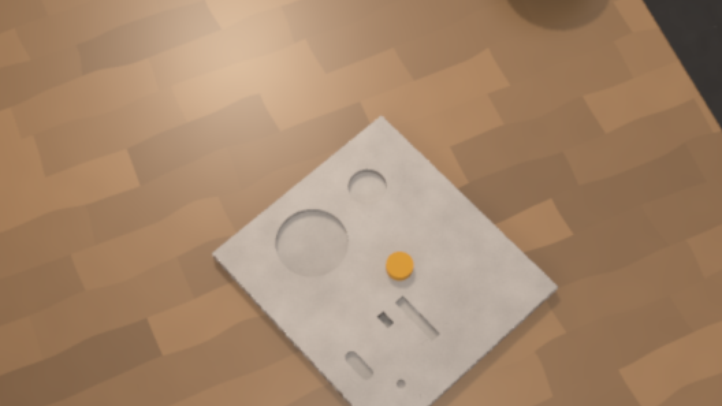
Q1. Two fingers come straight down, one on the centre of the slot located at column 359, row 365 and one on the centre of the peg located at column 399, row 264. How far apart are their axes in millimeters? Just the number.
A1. 72

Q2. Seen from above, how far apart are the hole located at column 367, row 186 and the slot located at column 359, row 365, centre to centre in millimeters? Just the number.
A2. 127

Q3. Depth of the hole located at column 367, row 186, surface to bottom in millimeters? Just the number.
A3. 5

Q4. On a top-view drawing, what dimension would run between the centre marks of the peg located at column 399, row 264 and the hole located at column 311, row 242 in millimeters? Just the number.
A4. 61

